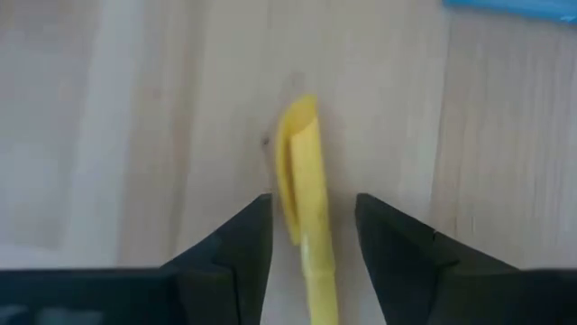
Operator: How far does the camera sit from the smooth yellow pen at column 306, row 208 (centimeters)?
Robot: roughly 10.3 cm
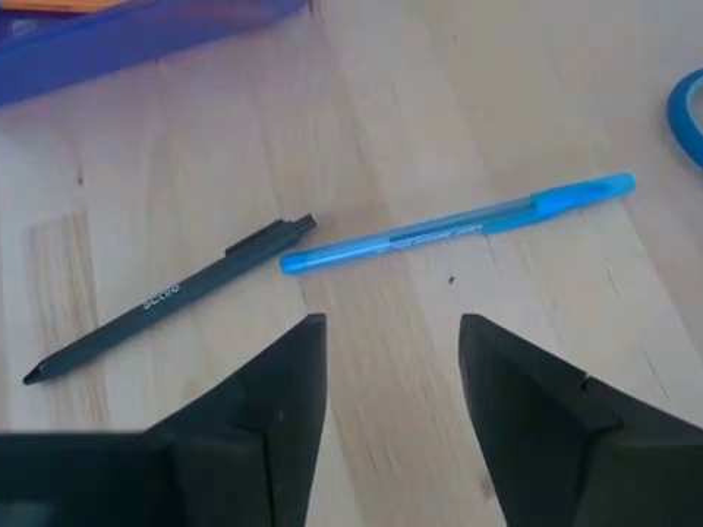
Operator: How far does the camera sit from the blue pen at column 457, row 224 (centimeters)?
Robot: roughly 20.3 cm
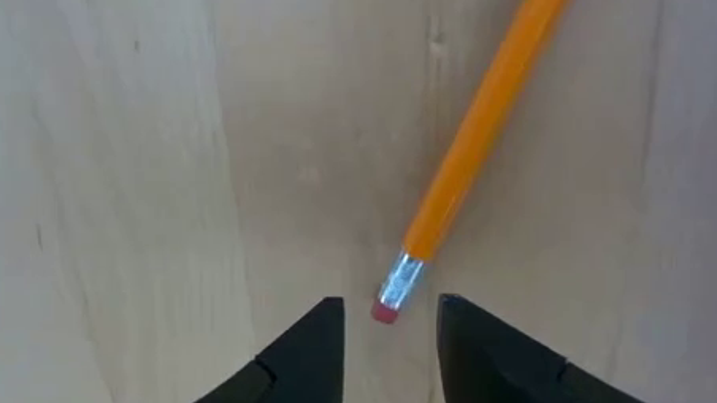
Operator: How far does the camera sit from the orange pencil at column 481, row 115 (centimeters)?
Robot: roughly 11.0 cm
